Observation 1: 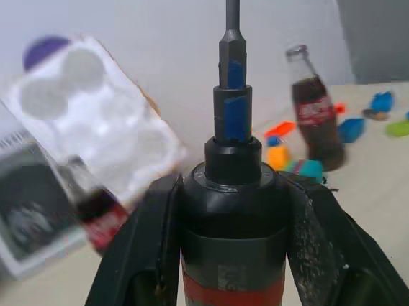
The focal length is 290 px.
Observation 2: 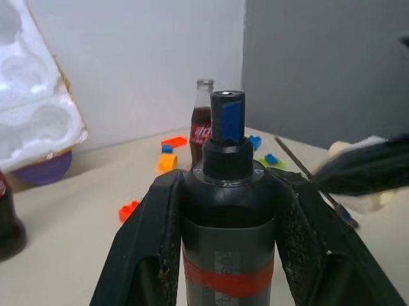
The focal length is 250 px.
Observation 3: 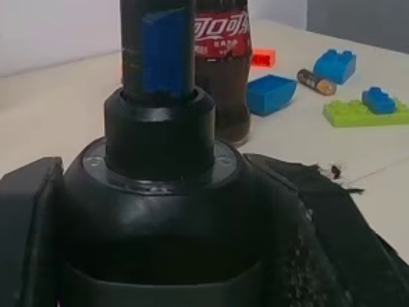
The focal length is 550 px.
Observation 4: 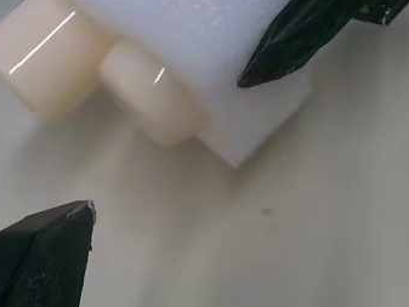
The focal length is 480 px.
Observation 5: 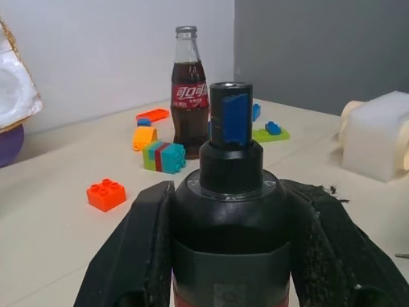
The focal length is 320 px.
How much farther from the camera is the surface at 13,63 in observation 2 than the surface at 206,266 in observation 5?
0.325 m
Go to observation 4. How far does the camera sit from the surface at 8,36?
about 0.212 m
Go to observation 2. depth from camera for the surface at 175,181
about 0.086 m
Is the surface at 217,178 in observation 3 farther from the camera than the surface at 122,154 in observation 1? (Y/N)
N
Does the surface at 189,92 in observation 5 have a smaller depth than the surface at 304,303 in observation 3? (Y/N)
N
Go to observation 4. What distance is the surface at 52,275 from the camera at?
about 0.077 m
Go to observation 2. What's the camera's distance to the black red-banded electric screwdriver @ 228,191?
about 0.077 m
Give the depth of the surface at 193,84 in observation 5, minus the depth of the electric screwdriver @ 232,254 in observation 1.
0.353 m
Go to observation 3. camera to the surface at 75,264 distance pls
about 0.081 m
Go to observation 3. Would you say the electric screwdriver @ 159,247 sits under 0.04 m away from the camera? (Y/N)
N
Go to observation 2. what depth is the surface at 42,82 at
about 0.415 m
